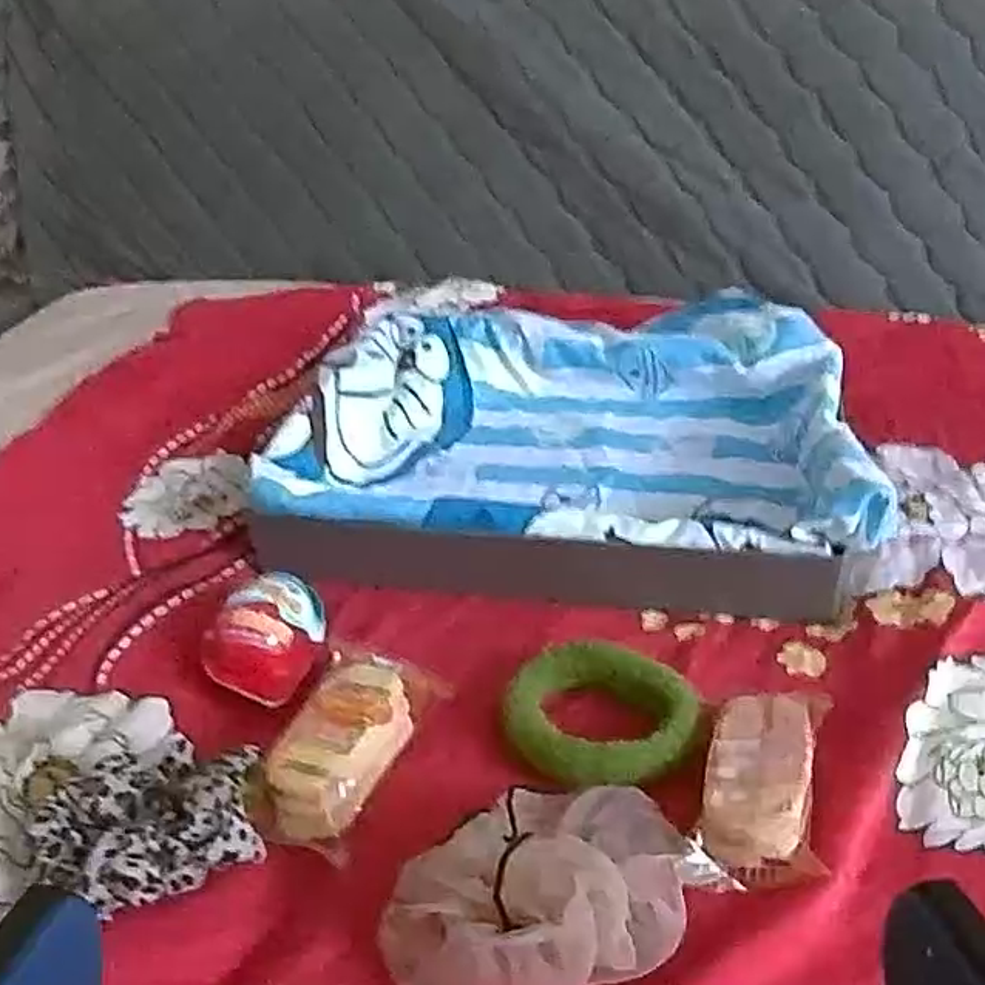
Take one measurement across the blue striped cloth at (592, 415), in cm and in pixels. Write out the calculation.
Physical span ≈ 30.7 cm
Edge pixels: (297, 410), (841, 421)
Span in pixels = √((841 - 297)² + (421 - 410)²) = 544 px
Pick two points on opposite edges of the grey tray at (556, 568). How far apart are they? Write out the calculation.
Physical span ≈ 30.3 cm
Edge pixels: (251, 547), (853, 592)
Span in pixels = √((853 - 251)² + (592 - 547)²) = 604 px
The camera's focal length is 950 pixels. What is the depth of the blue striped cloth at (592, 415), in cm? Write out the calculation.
Distance from the camera = focal length · physical span / span in pixels = 950 · 30.7 / 544 = 53.6 cm
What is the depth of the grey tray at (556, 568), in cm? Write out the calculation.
Distance from the camera = focal length · physical span / span in pixels = 950 · 30.3 / 604 = 47.7 cm
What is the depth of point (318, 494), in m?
0.459
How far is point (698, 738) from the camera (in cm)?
37.2
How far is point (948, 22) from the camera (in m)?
0.604
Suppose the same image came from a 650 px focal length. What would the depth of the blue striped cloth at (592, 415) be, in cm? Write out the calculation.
Distance from the camera = focal length · physical span / span in pixels = 650 · 30.7 / 544 = 36.7 cm
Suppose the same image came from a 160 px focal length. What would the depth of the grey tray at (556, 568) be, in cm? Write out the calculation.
Distance from the camera = focal length · physical span / span in pixels = 160 · 30.3 / 604 = 8.0 cm
